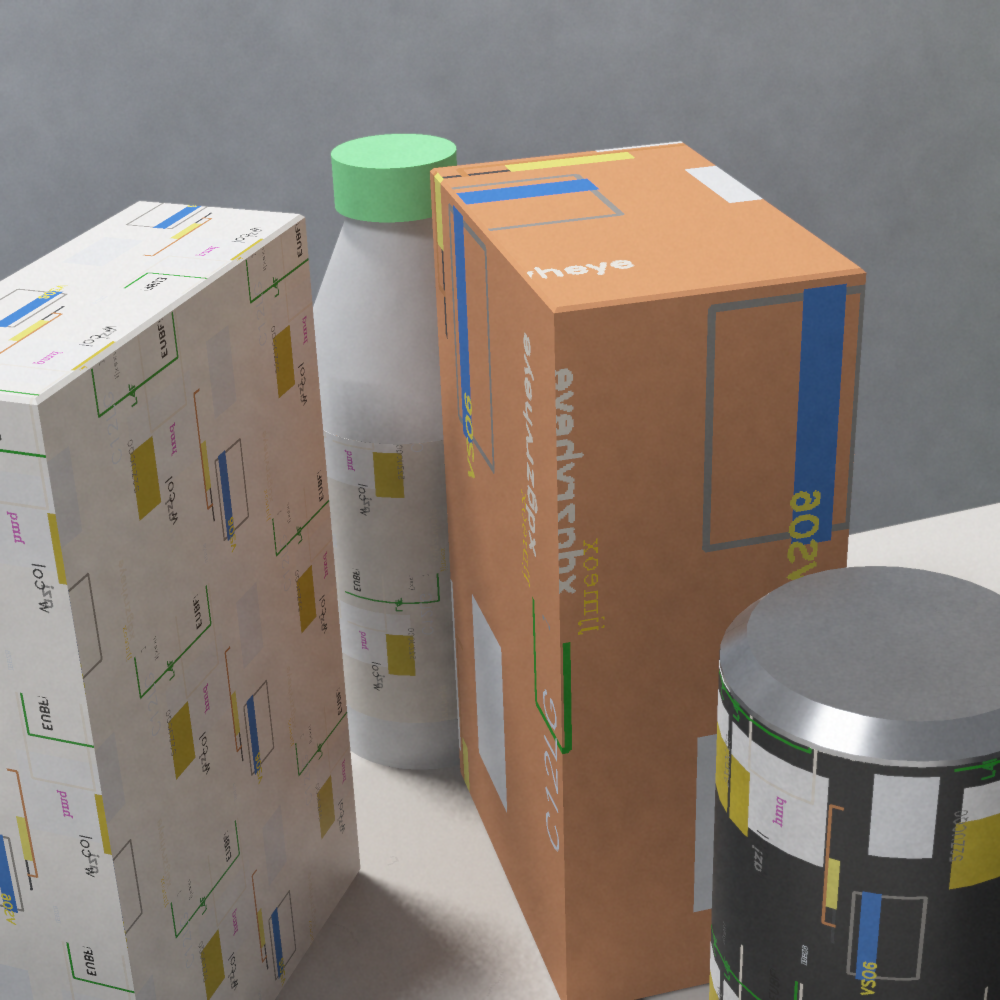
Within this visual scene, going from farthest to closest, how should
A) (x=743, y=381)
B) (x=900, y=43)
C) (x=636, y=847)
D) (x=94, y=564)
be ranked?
(x=900, y=43)
(x=636, y=847)
(x=743, y=381)
(x=94, y=564)

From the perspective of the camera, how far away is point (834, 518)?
1.128ft

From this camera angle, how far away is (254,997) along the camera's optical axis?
0.378 m

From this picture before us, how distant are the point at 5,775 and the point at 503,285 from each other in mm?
131

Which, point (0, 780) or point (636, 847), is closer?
point (0, 780)

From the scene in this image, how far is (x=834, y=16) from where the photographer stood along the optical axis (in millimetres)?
884

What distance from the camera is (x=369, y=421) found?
16.60 inches

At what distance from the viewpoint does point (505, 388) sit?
0.351 metres

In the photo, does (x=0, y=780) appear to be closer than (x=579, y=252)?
Yes

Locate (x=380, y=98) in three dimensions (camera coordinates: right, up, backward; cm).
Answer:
(-5.6, 18.9, -81.9)

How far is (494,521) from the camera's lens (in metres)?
0.379

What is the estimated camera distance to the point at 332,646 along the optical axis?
0.395 meters

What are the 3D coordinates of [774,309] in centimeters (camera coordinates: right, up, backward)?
(5.0, 3.5, -32.0)

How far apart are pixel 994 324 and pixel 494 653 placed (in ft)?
2.234

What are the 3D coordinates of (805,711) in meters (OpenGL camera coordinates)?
(0.044, -0.030, -0.251)

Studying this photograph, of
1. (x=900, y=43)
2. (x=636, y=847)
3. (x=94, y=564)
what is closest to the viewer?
(x=94, y=564)

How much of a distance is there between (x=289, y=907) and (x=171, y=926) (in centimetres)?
5.6

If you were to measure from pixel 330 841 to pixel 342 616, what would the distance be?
0.068 metres

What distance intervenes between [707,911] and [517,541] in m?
0.093

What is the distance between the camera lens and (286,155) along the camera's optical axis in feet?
2.674

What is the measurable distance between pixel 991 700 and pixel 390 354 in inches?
7.96

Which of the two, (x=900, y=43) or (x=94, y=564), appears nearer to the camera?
(x=94, y=564)

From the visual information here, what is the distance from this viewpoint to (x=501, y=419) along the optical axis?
1.176ft
